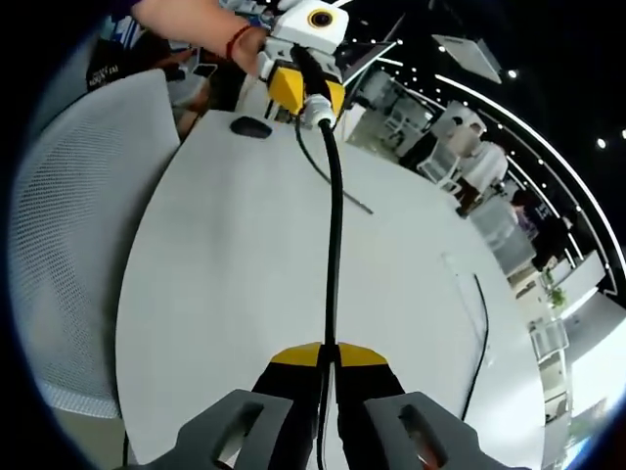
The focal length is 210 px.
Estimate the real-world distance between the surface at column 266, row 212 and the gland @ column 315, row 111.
Approximately 18.9cm.

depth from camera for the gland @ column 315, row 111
Approximately 11.0cm.

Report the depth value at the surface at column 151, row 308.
Approximately 13.7cm.

